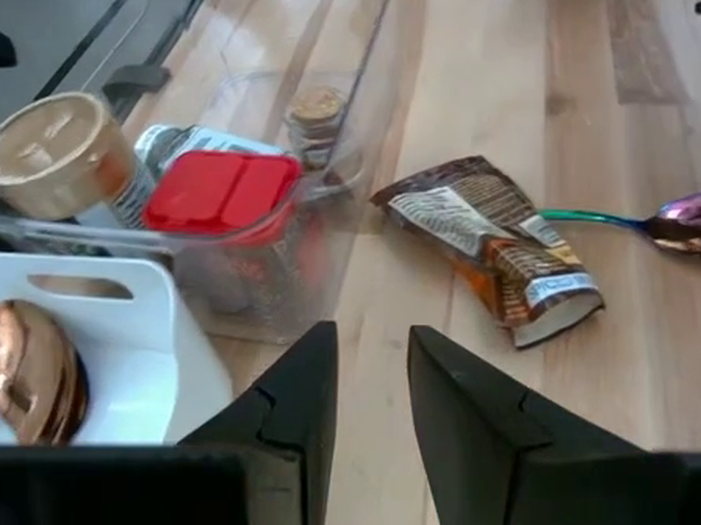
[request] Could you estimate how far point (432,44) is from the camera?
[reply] 395 mm
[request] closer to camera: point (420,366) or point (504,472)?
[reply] Point (504,472)
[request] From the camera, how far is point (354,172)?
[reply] 315 mm
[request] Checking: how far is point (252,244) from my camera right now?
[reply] 206 mm
